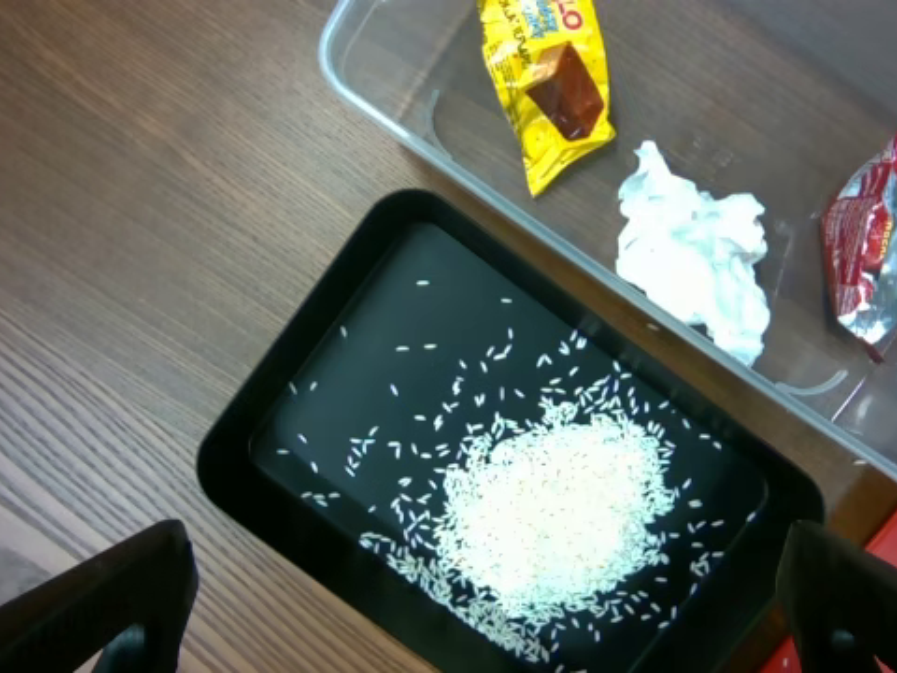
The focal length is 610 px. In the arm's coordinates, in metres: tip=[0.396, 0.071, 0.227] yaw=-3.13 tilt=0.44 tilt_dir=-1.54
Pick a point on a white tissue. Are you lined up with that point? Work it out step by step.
White tissue: pixel (692, 236)
Where the gripper would land: (494, 392)
Error right in the picture ≈ 0.096 m
Error up in the picture ≈ 0.081 m
Picture right, in the arm's axes = (cos(yaw), sin(yaw)) = (cos(-3.13), sin(-3.13)) = (-1.000, -0.012)
Picture up, in the arm's axes = (-sin(yaw), cos(yaw)) = (0.012, -1.000)
Move = error right * picture right + error up * picture up = 0.096 * (-1.000, -0.012) + 0.081 * (0.012, -1.000) = (-0.095, -0.082) m
Goal = tip + move = (0.396, 0.071) + (-0.095, -0.082) = (0.301, -0.011) m
Length of the move = sqrt((-0.095)^2 + (-0.082)^2) = 0.125 m
Lined up (within 0.02 m)? 0.125 >= 0.02, so no
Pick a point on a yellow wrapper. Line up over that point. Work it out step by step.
Yellow wrapper: pixel (539, 30)
Where the gripper would land: (494, 392)
Error right in the picture ≈ 0.018 m
Error up in the picture ≈ 0.169 m
Picture right, in the arm's axes = (cos(yaw), sin(yaw)) = (cos(-3.13), sin(-3.13)) = (-1.000, -0.012)
Picture up, in the arm's axes = (-sin(yaw), cos(yaw)) = (0.012, -1.000)
Move = error right * picture right + error up * picture up = 0.018 * (-1.000, -0.012) + 0.169 * (0.012, -1.000) = (-0.016, -0.169) m
Goal = tip + move = (0.396, 0.071) + (-0.016, -0.169) = (0.380, -0.098) m
Length of the move = sqrt((-0.016)^2 + (-0.169)^2) = 0.170 m
Lined up to begin with (within 0.02 m)? 0.170 >= 0.02, so no
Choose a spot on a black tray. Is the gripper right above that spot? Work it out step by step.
Black tray: pixel (314, 399)
Where the gripper would land: (494, 392)
Error right in the picture ≈ -0.099 m
Error up in the picture ≈ -0.006 m
Picture right, in the arm's axes = (cos(yaw), sin(yaw)) = (cos(-3.13), sin(-3.13)) = (-1.000, -0.012)
Picture up, in the arm's axes = (-sin(yaw), cos(yaw)) = (0.012, -1.000)
Move = error right * picture right + error up * picture up = -0.099 * (-1.000, -0.012) + (-0.006) * (0.012, -1.000) = (0.099, 0.007) m
Goal = tip + move = (0.396, 0.071) + (0.099, 0.007) = (0.495, 0.078) m
Length of the move = sqrt(0.099^2 + 0.007^2) = 0.099 m
Lined up (within 0.02 m)? 0.099 >= 0.02, so no
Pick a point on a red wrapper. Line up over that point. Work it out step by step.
Red wrapper: pixel (888, 215)
Where the gripper would land: (494, 392)
Error right in the picture ≈ 0.181 m
Error up in the picture ≈ 0.090 m
Picture right, in the arm's axes = (cos(yaw), sin(yaw)) = (cos(-3.13), sin(-3.13)) = (-1.000, -0.012)
Picture up, in the arm's axes = (-sin(yaw), cos(yaw)) = (0.012, -1.000)
Move = error right * picture right + error up * picture up = 0.181 * (-1.000, -0.012) + 0.090 * (0.012, -1.000) = (-0.180, -0.092) m
Goal = tip + move = (0.396, 0.071) + (-0.180, -0.092) = (0.216, -0.021) m
Length of the move = sqrt((-0.180)^2 + (-0.092)^2) = 0.202 m
Lined up to begin with (within 0.02 m)? 0.202 >= 0.02, so no
